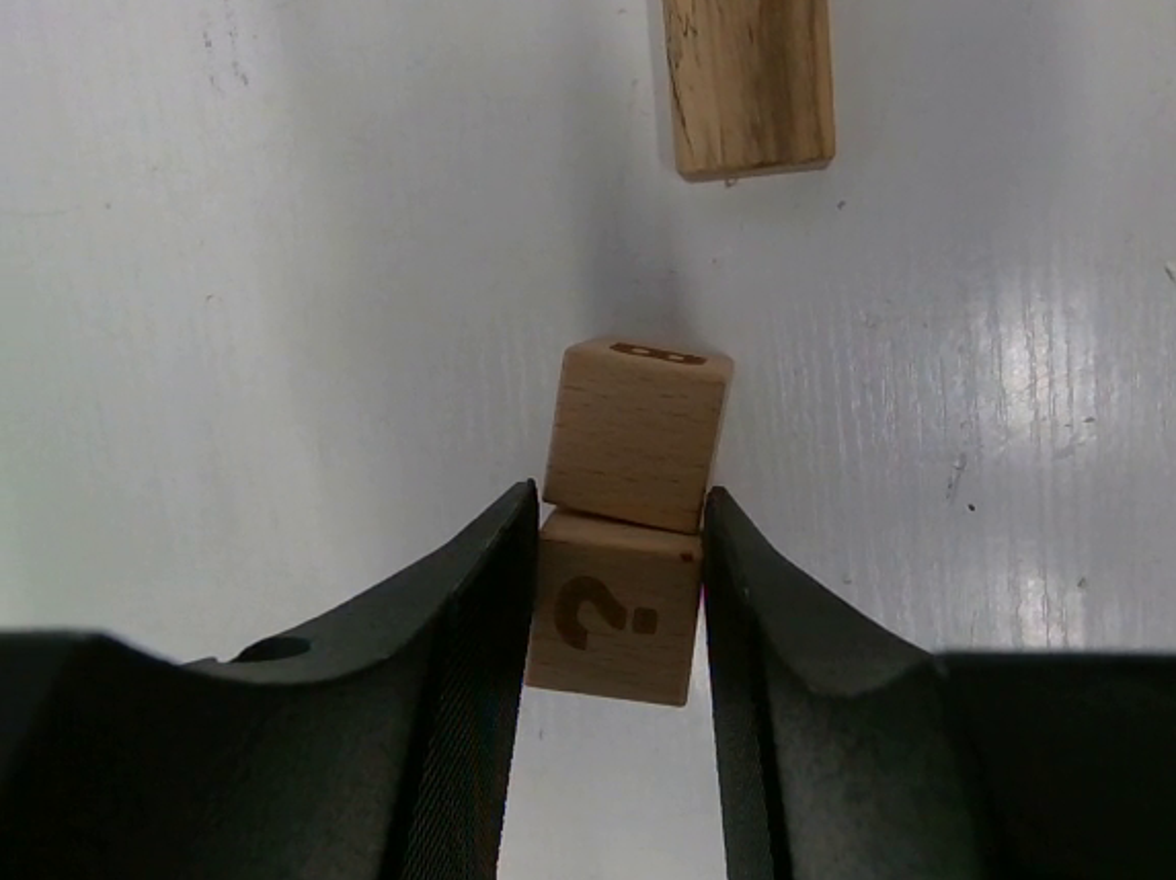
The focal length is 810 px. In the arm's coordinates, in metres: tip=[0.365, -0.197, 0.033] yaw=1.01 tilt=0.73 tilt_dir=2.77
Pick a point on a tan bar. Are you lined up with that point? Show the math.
Tan bar: at (746, 35)
Spot straight below the gripper: (619, 504)
Offset right in the picture ≈ 0.020 m
Offset up in the picture ≈ 0.085 m
Picture right, in the arm's axes = (cos(yaw), sin(yaw)) = (cos(1.01), sin(1.01)) = (0.532, 0.847)
Picture up, in the arm's axes = (-sin(yaw), cos(yaw)) = (-0.847, 0.532)
Move = offset right × picture right + offset up × picture up = 0.020 × (0.532, 0.847) + 0.085 × (-0.847, 0.532) = (-0.061, 0.062) m
Target = tip + move = (0.365, -0.197) + (-0.061, 0.062) = (0.304, -0.135) m
Length of the move = √((-0.061)² + 0.062²) = 0.087 m
Lined up (within 0.02 m)? 0.087 ≥ 0.02, so no
